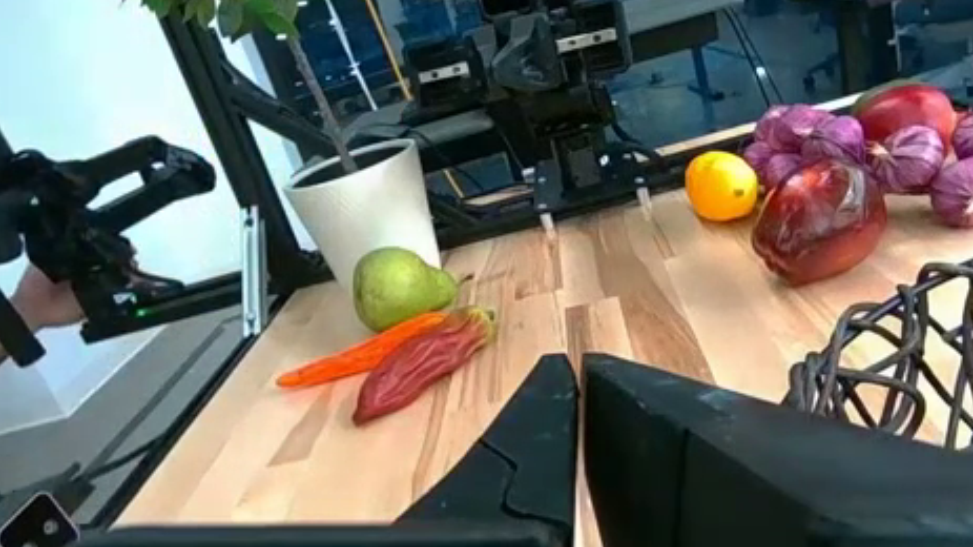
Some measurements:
### Which of these is closer to the viewer: the white pot or the dark red apple at column 820, row 228?
A. the white pot B. the dark red apple
B

### How wide should I open the fingers to get around the dark red apple at column 820, row 228?
A. 3.5 in B. 1.8 in
A

### Measure the stem at column 297, row 49 to the white pot at column 362, row 211, straight line.
A. 10.9 in B. 5.9 in C. 3.2 in D. 1.7 in
B

